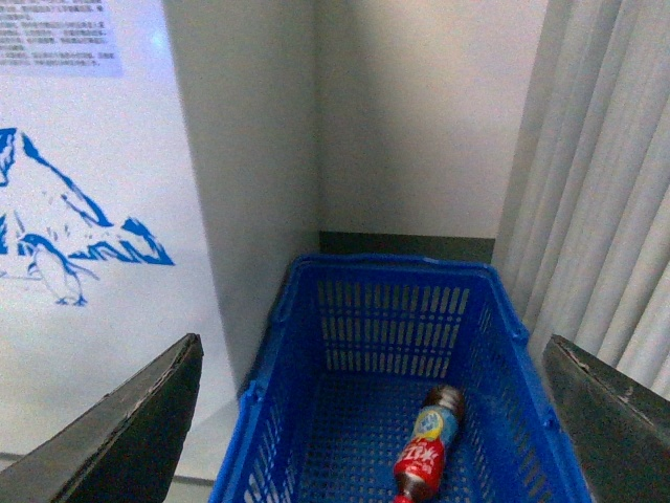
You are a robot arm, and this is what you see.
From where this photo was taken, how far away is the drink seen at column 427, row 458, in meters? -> About 0.586 m from the camera.
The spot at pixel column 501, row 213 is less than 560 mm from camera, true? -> no
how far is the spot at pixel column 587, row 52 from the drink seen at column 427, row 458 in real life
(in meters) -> It comes to 0.575 m.
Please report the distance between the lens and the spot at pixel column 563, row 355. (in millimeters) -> Looks like 92 mm.
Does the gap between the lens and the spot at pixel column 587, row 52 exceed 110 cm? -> no
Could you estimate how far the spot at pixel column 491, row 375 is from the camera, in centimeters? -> It's about 57.8 cm away.
